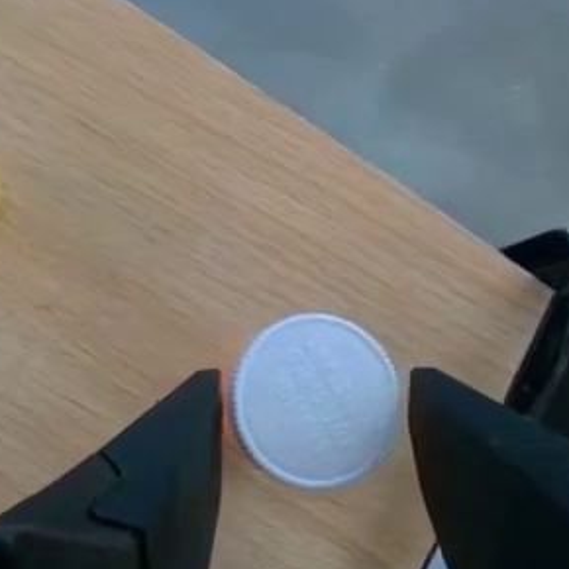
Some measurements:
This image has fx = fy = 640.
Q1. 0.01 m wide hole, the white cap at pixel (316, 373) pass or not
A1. no

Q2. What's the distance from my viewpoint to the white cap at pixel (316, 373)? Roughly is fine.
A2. 10 cm

